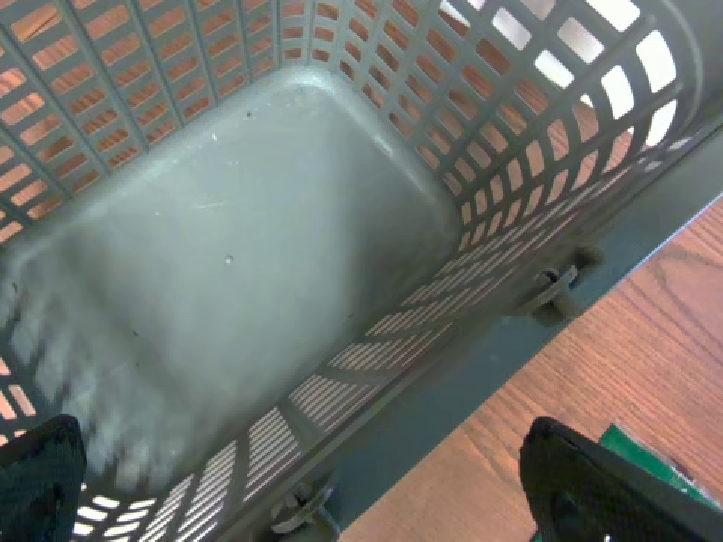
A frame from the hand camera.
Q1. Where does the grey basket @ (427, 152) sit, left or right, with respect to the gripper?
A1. Right

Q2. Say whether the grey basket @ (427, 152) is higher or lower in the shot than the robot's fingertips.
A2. Higher

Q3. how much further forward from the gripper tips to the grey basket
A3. 342 mm

